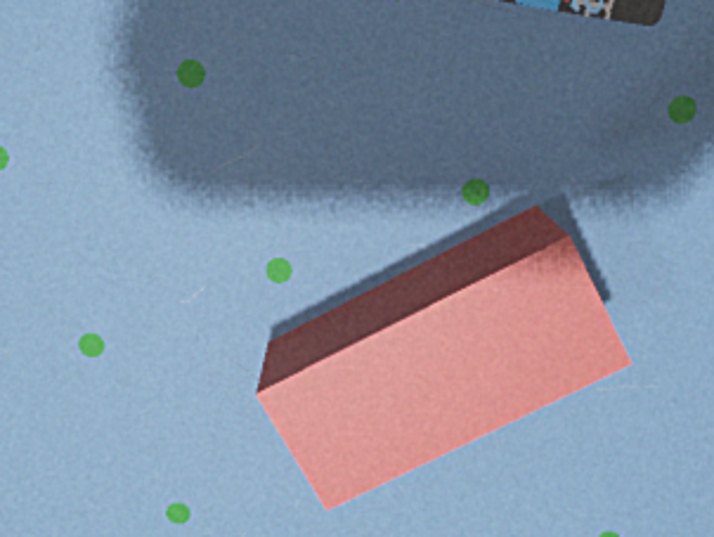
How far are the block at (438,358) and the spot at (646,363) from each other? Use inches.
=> Roughly 3.0 inches
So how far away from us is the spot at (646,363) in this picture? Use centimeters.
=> Roughly 25.0 centimeters
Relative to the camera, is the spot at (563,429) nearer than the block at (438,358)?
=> No
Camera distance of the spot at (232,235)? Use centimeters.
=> Roughly 23.7 centimeters
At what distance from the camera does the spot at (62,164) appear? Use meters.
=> Roughly 0.231 meters
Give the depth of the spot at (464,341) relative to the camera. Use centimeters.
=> Roughly 20.9 centimeters
